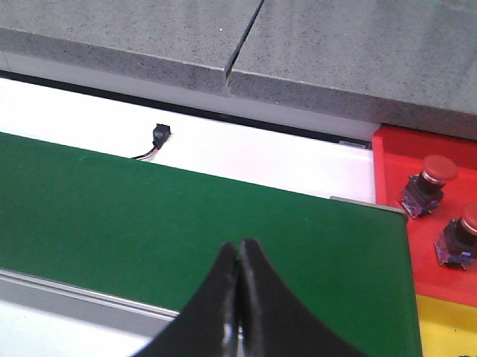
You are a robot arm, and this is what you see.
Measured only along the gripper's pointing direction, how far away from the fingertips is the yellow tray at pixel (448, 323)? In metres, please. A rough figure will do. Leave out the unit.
0.19
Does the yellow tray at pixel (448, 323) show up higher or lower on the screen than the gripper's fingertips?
lower
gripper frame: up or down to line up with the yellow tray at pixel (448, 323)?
down
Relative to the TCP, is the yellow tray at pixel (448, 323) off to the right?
yes
